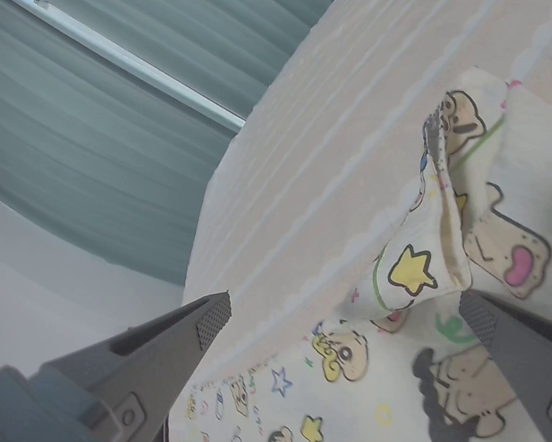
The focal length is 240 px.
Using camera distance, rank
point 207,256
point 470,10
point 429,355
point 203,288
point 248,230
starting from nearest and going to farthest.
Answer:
point 429,355, point 470,10, point 248,230, point 203,288, point 207,256

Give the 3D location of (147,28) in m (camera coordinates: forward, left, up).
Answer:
(0.970, 0.716, 0.911)

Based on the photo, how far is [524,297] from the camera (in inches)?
1.95

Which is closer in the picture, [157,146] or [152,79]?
[152,79]

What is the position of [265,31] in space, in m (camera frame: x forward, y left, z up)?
(1.028, 0.104, 0.941)

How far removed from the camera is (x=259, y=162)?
507 millimetres

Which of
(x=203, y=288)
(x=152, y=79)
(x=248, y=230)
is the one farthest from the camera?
(x=152, y=79)

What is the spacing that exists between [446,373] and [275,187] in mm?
320

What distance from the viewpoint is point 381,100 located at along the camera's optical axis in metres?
0.204

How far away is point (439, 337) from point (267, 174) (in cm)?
37.9

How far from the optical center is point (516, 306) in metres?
0.052

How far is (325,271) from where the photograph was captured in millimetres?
194

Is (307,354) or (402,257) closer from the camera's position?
(402,257)

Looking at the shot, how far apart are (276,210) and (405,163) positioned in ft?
0.659

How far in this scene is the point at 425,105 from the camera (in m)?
0.148

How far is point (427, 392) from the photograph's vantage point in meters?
0.082

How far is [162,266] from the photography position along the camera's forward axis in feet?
7.088

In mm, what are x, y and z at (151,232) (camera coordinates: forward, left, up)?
(1906, 979, -109)

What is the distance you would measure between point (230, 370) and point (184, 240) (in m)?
1.862

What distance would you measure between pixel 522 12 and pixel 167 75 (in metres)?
1.429

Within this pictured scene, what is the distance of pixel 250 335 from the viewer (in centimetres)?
27.2

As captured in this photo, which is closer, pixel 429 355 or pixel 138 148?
pixel 429 355

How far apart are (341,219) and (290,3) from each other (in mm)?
1300
